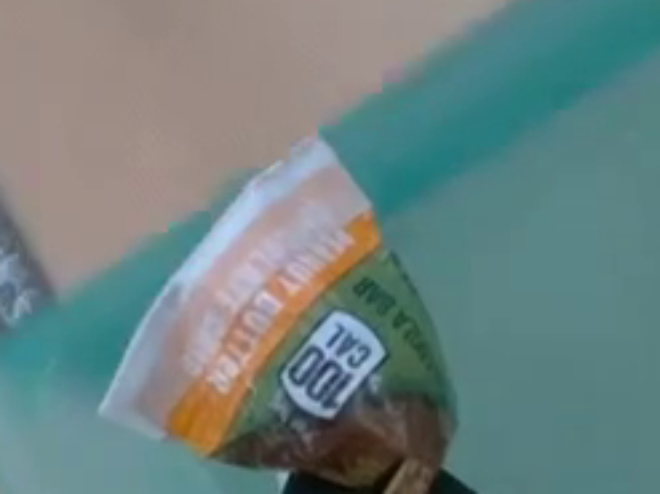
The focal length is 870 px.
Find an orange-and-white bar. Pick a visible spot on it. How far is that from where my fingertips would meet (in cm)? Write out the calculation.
Where the fingertips would meet: at (377, 493), depth ≈ 10.9 cm
Orange-and-white bar: at (273, 335), depth ≈ 8.9 cm
Forward = object depth - fingertip depth = 8.9 - 10.9 = -2.0 cm
Right of the fingertips ≈ -1.3 cm
Down from the fingertips ≈ -2.0 cm
Distance = sqrt(forward^2 + right^2 + down^2) = sqrt((-2.0)^2 + (-1.3)^2 + (-2.0)^2) = 3.1 cm
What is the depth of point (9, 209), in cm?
23.2
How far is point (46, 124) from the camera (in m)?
0.227
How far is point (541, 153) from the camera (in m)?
0.194
